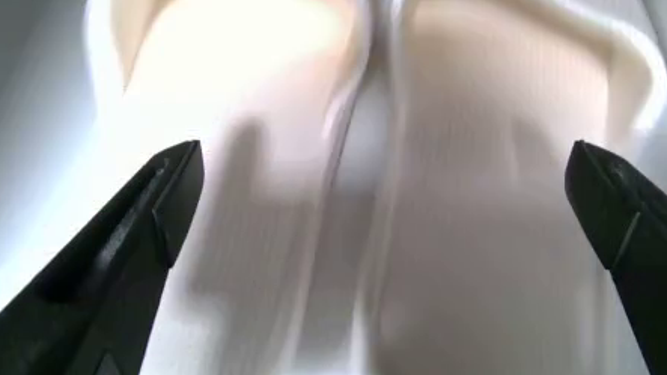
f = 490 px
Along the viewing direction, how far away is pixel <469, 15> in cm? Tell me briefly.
Around 17.6 centimetres.

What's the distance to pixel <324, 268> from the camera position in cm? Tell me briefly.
Close to 16.2 centimetres.

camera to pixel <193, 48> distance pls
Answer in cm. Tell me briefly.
It's about 17.5 centimetres away.

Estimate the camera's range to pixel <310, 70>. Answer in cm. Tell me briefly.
Close to 17.7 centimetres.

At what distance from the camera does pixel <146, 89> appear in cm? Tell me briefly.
It's 16.8 centimetres away.

